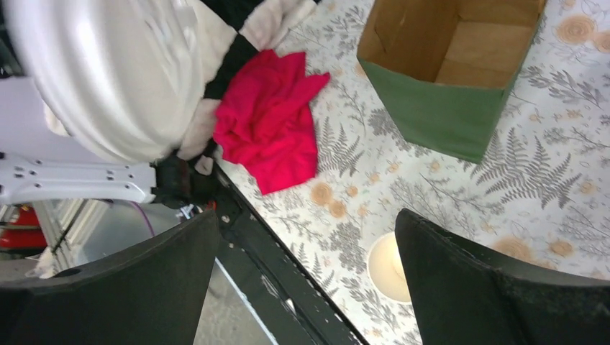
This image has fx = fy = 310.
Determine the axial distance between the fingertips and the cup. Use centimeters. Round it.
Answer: ~9 cm
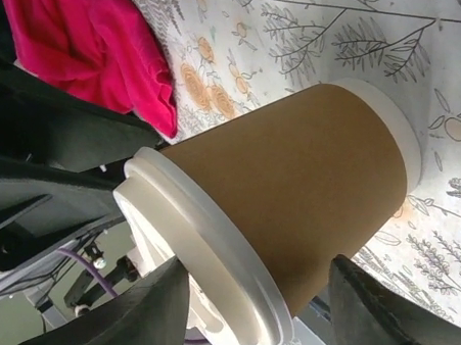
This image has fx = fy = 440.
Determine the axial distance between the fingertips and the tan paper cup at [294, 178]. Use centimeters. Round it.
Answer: ~2 cm
